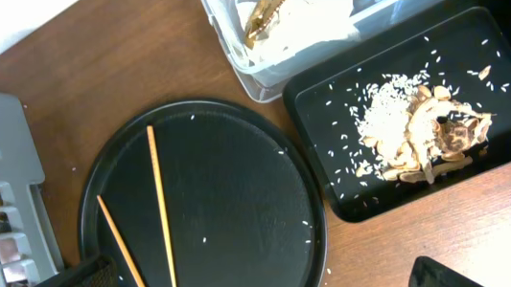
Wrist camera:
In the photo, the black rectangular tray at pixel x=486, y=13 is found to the right of the gripper.
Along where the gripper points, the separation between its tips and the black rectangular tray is thirty-three centimetres.
